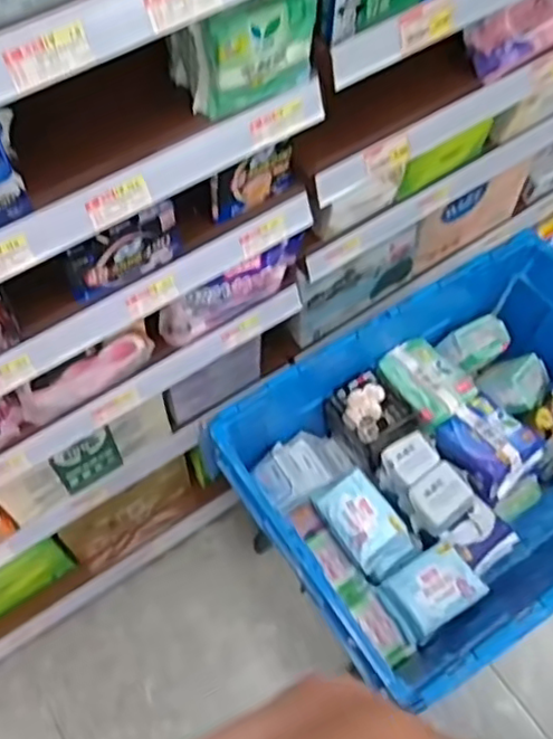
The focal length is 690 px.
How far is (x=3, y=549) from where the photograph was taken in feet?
3.712

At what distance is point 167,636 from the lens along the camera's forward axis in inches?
58.84

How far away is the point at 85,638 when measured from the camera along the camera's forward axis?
1.470m

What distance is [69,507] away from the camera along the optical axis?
115.0cm

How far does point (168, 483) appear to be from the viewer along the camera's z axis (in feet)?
4.659

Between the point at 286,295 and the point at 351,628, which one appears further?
the point at 286,295

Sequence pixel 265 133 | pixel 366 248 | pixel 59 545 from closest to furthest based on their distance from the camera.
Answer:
pixel 265 133
pixel 366 248
pixel 59 545

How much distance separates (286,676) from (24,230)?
3.762 feet

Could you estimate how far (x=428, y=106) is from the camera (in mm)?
903

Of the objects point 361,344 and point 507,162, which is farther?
point 507,162

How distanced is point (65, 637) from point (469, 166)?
1222mm

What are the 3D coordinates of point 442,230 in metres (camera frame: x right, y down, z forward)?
(0.305, -0.257, 1.293)

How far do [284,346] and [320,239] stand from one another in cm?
33.9

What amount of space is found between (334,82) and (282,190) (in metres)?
0.164

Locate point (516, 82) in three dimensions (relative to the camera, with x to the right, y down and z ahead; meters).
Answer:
(0.332, -0.400, 0.974)

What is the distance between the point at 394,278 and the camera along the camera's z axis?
1295 mm

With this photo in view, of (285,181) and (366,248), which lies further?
(366,248)

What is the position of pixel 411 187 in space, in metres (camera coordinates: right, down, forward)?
(0.202, -0.275, 1.049)

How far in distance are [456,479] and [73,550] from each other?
76.8 centimetres

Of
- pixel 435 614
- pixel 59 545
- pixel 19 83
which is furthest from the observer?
pixel 59 545

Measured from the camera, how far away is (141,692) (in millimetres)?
1453

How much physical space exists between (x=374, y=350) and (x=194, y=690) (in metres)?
0.863

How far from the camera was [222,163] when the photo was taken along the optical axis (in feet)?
2.301
